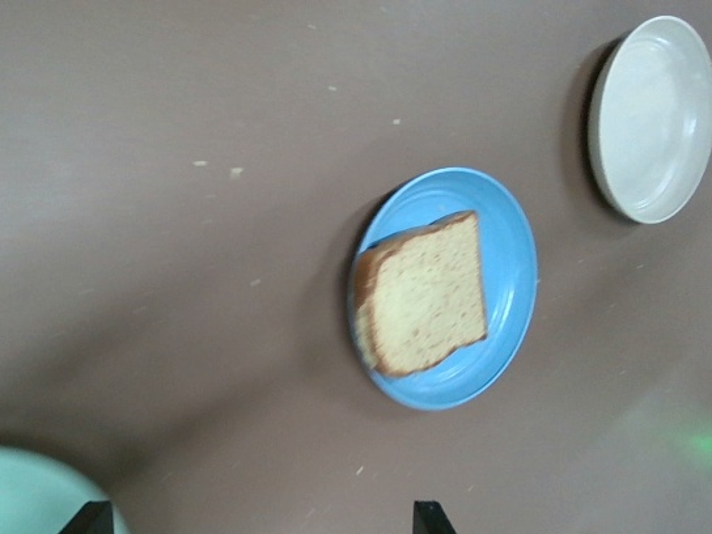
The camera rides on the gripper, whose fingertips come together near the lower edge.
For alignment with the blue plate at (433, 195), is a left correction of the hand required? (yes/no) No.
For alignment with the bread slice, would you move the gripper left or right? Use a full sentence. In this image, the bread slice sits on the gripper's right.
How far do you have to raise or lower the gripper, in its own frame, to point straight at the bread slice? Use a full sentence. Measured in the wrist cam image, the bread slice's vertical distance from the end effector's aim line is 0.056 m up.
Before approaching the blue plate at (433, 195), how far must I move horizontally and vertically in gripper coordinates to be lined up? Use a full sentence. To center the blue plate at (433, 195) on the tool axis, the gripper moves 0.122 m right and 0.141 m up.
